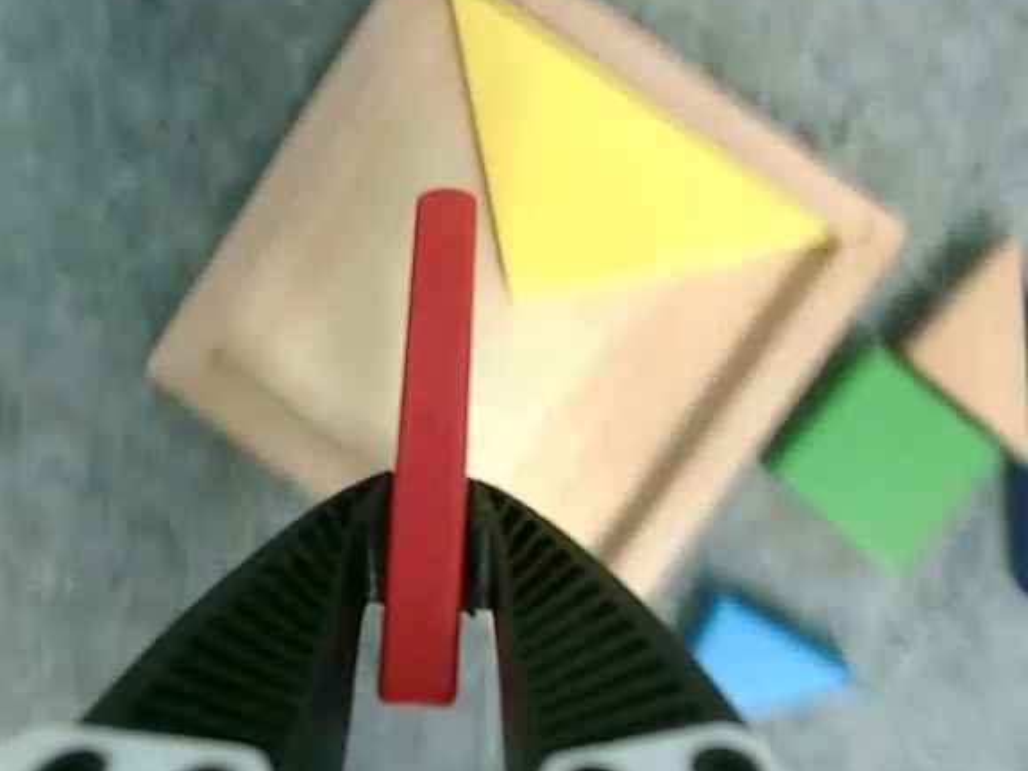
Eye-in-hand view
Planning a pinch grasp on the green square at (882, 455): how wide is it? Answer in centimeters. 3.7 cm
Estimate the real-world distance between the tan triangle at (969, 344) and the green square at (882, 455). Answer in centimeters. 3.0 cm
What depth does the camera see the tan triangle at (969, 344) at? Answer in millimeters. 172 mm
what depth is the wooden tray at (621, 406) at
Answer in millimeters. 185 mm
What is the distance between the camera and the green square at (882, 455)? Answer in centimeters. 17.4 cm
